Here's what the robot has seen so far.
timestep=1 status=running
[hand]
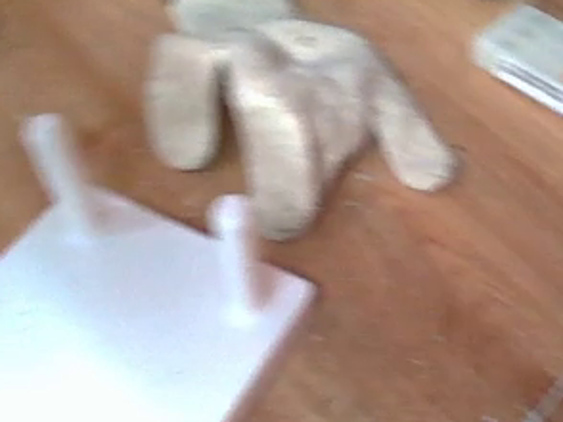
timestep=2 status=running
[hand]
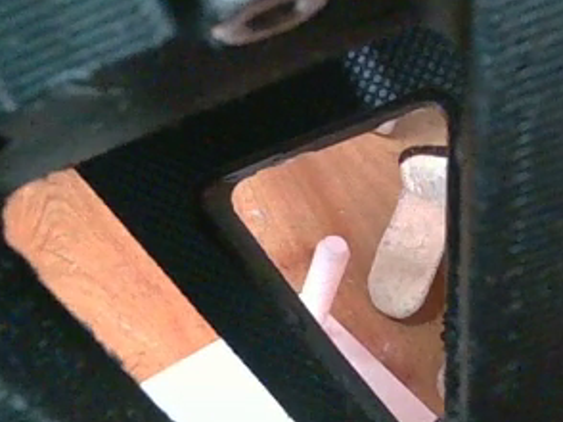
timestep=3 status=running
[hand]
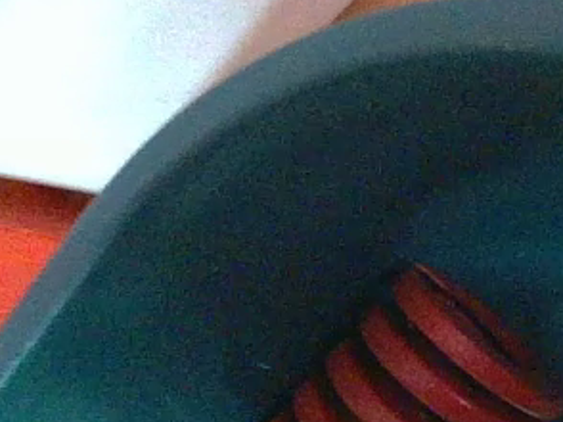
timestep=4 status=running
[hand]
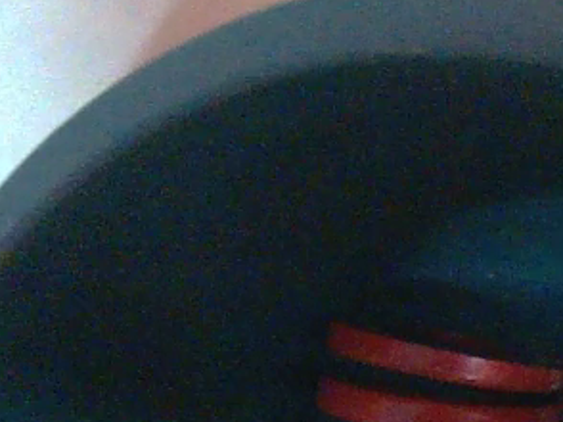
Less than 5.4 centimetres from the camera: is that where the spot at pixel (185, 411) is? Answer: No.
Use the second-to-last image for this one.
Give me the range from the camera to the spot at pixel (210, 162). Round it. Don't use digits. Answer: Seven centimetres.
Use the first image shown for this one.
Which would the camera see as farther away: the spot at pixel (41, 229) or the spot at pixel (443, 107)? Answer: The spot at pixel (443, 107).
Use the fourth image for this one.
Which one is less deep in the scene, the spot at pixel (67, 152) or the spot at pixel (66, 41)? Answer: The spot at pixel (67, 152).
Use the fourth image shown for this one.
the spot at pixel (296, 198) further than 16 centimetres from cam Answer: No.
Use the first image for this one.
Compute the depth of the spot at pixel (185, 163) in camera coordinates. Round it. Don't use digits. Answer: Thirty-six centimetres.
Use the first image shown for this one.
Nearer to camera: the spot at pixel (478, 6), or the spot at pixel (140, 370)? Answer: The spot at pixel (140, 370).
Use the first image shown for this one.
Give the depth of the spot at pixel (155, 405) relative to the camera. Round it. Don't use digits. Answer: Twenty-eight centimetres.
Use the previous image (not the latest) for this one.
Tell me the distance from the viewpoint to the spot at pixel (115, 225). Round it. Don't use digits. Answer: Eight centimetres.
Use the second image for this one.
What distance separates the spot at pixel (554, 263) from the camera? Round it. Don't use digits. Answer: Four centimetres.
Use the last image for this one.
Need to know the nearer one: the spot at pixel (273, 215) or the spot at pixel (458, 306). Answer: The spot at pixel (273, 215).
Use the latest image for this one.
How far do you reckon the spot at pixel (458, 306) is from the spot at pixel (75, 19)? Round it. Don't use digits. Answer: Five centimetres.
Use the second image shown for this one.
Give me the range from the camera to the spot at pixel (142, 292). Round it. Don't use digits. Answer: Thirty-six centimetres.
